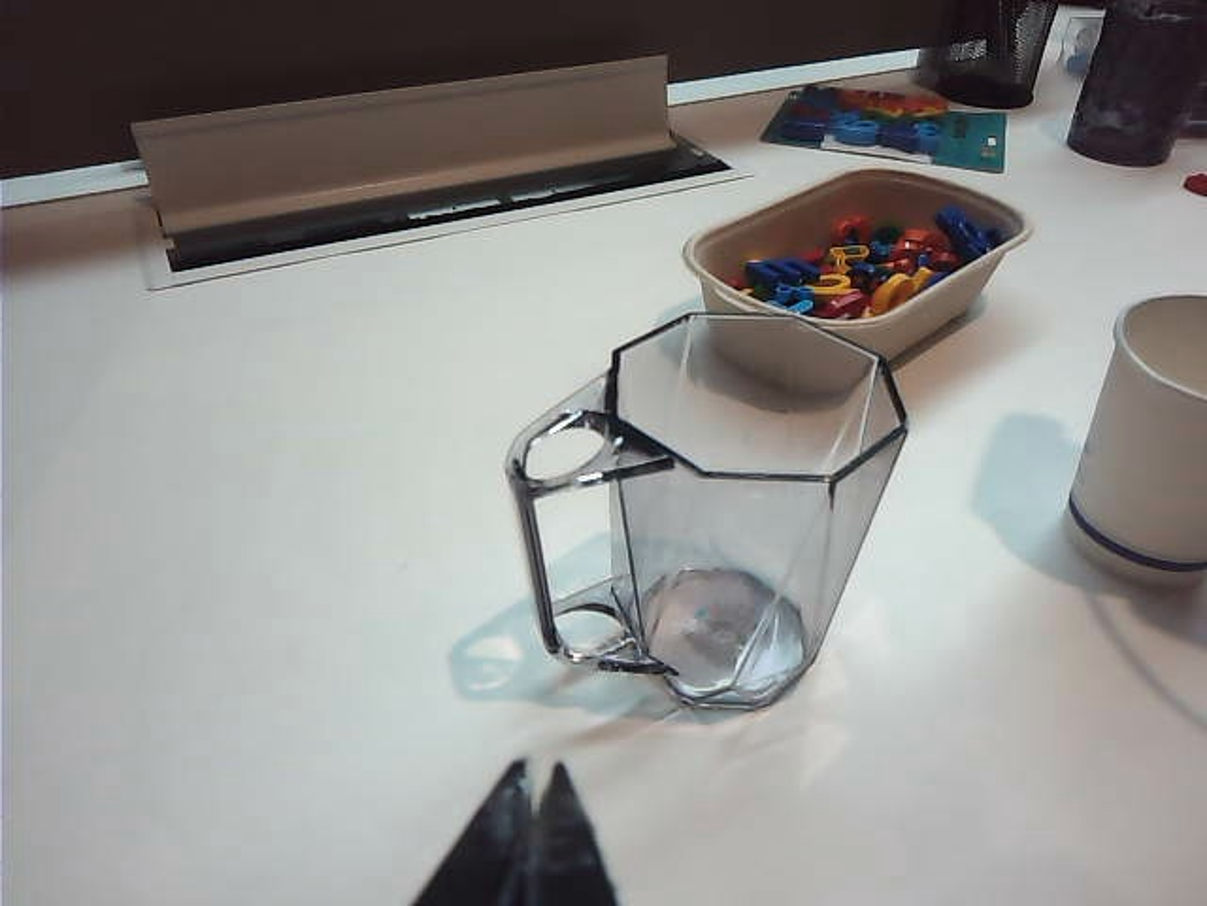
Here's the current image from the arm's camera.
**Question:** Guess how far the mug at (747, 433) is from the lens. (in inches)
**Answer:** Maybe 10.7 in.

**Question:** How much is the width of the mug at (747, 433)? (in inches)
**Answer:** The mug at (747, 433): about 3.8 in.

